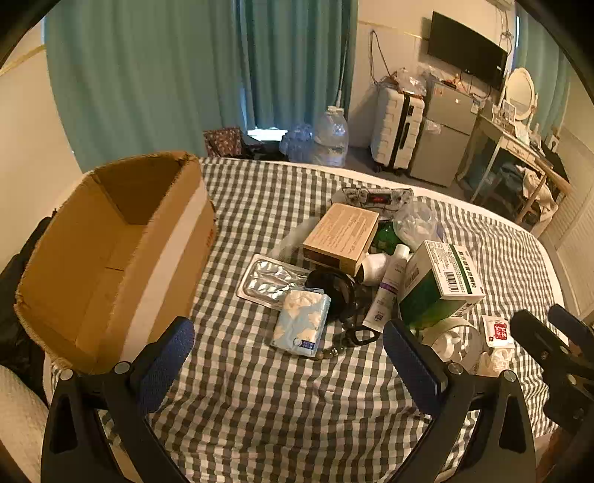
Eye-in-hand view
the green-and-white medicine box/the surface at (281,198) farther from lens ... surface at (281,198)
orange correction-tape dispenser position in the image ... Not in the image.
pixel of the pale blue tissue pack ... (302,321)
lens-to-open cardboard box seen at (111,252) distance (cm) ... 30.6
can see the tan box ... Y.
